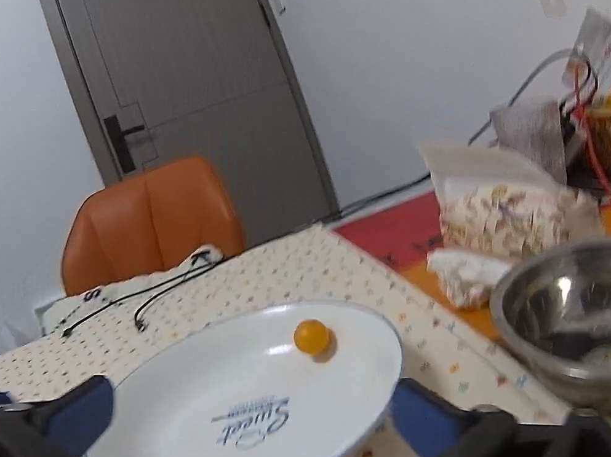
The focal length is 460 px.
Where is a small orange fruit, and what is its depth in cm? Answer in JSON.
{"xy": [311, 338], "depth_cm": 32.1}
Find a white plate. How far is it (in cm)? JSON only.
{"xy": [232, 418], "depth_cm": 30.6}
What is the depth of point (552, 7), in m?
0.545
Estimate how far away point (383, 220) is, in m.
0.621
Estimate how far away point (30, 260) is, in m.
1.789
